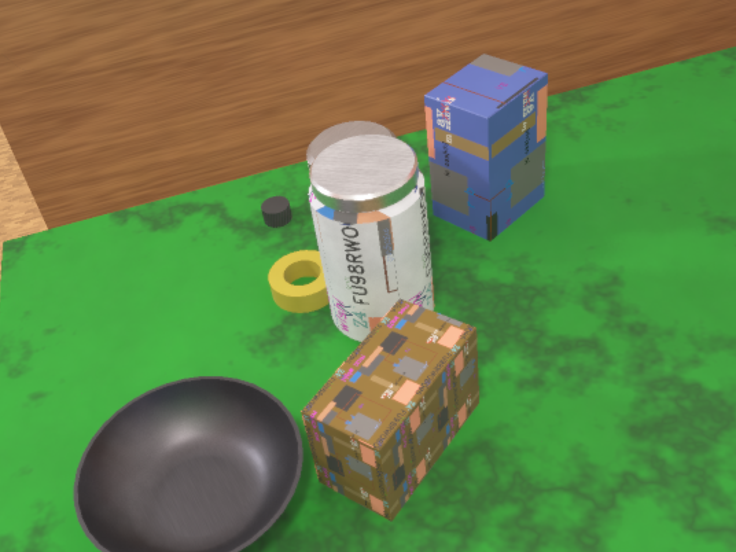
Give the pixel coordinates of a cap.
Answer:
[276, 212]

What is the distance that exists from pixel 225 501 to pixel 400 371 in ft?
0.508

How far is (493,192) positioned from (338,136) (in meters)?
0.136

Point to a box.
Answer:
[393, 407]

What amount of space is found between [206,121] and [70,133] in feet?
0.552

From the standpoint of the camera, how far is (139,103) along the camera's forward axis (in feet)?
3.489

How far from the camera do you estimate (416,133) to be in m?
0.915

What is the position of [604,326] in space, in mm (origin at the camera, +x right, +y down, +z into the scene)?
(178, 38, 695)

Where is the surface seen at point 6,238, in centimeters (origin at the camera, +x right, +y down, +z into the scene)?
(-93.5, -9.9, 221.9)

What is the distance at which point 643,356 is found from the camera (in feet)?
2.196

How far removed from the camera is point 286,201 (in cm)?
83.0

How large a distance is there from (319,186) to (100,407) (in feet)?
0.830

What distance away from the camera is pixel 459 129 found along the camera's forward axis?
28.58 inches

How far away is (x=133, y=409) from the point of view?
2.079 feet

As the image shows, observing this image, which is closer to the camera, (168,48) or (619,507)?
(619,507)

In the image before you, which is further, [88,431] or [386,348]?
[88,431]

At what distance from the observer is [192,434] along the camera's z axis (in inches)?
25.39

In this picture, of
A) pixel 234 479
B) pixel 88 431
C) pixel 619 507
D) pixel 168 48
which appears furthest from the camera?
pixel 168 48

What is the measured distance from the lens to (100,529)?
1.870ft

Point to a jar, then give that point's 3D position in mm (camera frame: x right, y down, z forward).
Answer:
[371,230], at (2, -32, 620)
